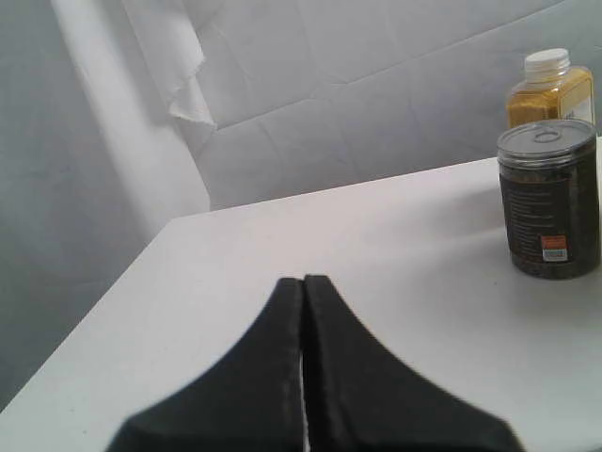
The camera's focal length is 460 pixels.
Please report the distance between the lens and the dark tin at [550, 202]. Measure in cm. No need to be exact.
36 centimetres
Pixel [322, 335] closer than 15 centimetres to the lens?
yes
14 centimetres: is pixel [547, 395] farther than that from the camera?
yes
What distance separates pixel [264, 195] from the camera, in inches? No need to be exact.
36 inches
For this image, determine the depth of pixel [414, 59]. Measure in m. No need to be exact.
0.76 metres
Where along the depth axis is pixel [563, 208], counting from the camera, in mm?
363 millimetres
